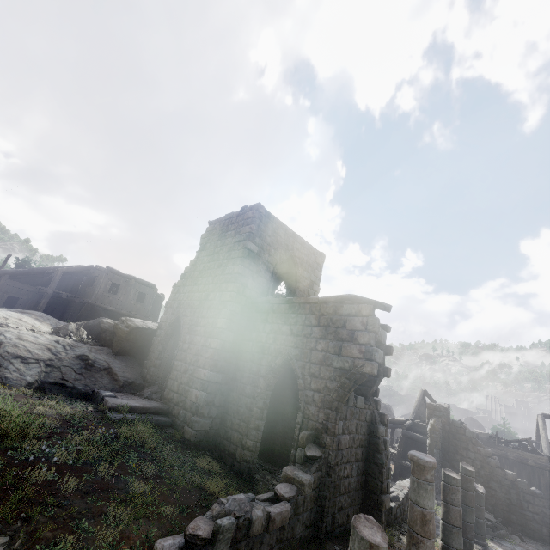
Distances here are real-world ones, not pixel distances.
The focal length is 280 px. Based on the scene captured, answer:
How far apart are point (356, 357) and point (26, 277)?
92.8 feet

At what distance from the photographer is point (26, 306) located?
862 inches

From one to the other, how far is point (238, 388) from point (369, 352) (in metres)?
5.62

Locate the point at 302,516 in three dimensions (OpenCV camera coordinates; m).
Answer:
(0.67, 5.98, 6.80)

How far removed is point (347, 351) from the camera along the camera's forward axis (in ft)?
27.8

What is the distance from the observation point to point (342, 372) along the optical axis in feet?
27.4

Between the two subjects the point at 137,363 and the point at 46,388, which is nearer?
the point at 46,388

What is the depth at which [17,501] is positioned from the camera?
4.88m

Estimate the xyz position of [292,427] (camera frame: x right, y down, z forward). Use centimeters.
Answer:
(79, 681, 1228)

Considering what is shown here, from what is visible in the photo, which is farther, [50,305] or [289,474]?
[50,305]

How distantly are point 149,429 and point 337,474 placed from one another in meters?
6.19

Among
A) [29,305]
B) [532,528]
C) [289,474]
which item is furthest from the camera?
[29,305]

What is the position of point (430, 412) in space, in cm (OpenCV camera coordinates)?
(1108, 974, 1953)

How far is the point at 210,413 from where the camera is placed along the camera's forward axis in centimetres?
1065

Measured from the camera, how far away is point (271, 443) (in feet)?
41.7

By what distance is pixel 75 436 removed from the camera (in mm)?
7484

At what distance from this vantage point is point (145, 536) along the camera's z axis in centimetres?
507

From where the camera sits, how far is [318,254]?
16.7m

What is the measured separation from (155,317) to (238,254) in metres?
19.0

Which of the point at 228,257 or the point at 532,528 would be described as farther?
the point at 532,528

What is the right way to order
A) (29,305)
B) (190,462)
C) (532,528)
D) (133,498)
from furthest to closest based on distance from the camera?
1. (29,305)
2. (532,528)
3. (190,462)
4. (133,498)

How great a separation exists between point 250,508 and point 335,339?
497cm

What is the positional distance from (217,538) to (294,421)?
8014 mm
